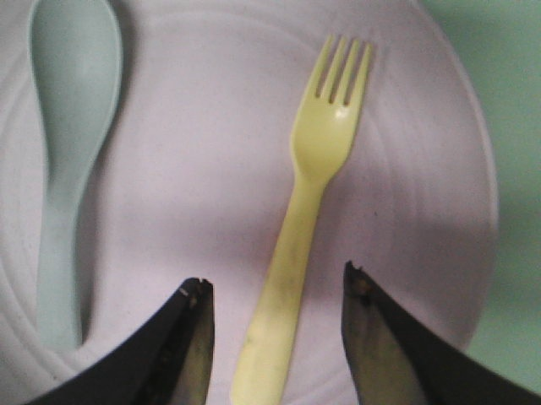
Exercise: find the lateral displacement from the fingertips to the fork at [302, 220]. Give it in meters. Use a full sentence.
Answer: To line the gripper up with the fork at [302, 220], it needs to move 0.011 meters to the right.
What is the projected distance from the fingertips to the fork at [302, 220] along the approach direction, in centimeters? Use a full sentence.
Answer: To be level with the fork at [302, 220], the gripper must still advance 6.0 centimeters.
